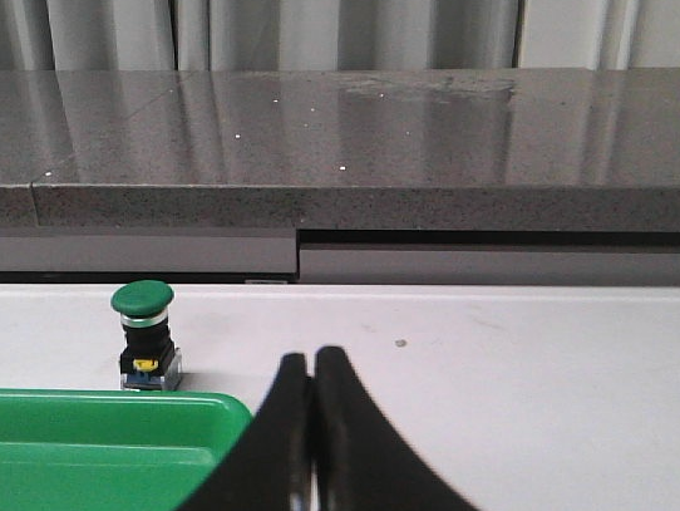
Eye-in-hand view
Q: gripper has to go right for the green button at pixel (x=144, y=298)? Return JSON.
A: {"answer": false}
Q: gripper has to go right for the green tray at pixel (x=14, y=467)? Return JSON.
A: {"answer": false}
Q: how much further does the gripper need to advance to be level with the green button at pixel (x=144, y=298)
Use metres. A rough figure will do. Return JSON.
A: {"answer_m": 0.25}
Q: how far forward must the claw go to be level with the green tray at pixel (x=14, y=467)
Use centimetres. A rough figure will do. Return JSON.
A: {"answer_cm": 19}
